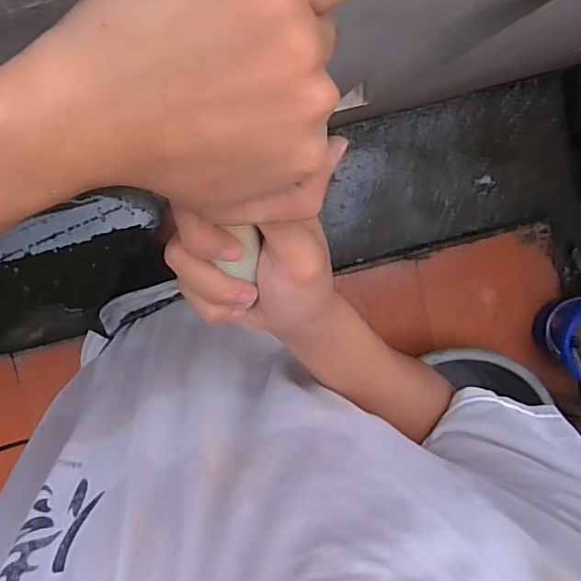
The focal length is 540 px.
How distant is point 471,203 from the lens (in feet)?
5.523

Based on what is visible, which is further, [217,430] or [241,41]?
[217,430]

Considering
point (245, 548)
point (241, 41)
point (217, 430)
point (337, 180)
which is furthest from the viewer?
point (337, 180)

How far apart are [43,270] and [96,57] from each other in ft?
4.996

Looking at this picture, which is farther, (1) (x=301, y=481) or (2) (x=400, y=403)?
(2) (x=400, y=403)

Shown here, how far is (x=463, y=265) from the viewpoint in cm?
168.9

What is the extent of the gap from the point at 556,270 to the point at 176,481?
1666 mm

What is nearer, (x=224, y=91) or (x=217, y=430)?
(x=224, y=91)

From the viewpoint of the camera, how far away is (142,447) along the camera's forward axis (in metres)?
0.323

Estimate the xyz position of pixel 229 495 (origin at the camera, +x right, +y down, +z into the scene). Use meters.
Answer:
(-0.033, 0.104, 0.281)

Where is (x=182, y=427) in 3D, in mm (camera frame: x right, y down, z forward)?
(-71, 86, 341)

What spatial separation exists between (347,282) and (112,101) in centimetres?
151.2

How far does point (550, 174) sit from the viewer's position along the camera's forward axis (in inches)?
65.91

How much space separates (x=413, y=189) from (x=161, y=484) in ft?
4.750

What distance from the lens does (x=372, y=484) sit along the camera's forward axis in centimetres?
28.7

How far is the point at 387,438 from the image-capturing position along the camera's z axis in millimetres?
339

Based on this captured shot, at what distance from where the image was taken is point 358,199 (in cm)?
161.6

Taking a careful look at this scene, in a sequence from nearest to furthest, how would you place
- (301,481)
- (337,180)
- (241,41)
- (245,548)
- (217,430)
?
(241,41) < (245,548) < (301,481) < (217,430) < (337,180)

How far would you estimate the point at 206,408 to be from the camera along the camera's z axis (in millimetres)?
362

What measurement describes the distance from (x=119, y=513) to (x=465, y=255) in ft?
5.102

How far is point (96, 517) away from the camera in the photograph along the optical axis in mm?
272

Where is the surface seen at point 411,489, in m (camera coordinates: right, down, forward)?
(0.059, 0.100, 0.288)

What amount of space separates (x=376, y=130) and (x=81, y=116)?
1.515 meters
